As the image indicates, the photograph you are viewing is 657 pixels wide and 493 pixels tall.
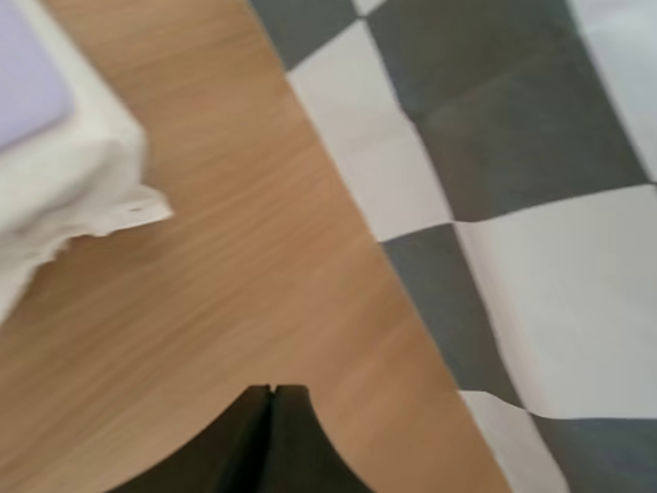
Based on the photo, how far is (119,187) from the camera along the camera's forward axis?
0.942 ft

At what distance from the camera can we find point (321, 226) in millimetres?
425

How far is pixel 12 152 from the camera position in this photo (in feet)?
0.790

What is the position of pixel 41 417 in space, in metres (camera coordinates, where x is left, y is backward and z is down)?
(0.160, -0.291, 0.096)

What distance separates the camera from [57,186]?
0.253 m

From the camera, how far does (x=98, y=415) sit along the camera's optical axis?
30.8 centimetres

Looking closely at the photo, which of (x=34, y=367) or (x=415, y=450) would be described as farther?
(x=415, y=450)

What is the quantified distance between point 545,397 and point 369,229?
0.629 ft

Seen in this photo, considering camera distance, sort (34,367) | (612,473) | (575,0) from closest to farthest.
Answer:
(575,0)
(34,367)
(612,473)

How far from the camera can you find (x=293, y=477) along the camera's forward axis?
0.073 m

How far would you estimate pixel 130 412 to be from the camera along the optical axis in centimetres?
31.9

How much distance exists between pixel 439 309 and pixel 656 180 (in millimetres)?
224

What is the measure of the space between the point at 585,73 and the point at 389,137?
16.8 centimetres

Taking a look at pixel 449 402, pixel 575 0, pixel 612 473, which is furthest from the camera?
pixel 449 402

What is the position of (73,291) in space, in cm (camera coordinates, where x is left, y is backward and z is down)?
(15.1, -31.2, 2.7)

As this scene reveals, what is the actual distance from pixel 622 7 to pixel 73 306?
32.0cm

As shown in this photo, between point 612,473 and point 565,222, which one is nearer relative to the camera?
point 565,222

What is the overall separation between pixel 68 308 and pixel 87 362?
0.034 metres

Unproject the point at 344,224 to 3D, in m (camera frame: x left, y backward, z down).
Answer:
(-0.014, -0.439, -0.018)

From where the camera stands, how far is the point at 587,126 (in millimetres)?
255

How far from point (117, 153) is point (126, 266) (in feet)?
0.279

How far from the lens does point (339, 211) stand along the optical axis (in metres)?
0.438

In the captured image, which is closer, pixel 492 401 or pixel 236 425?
pixel 236 425
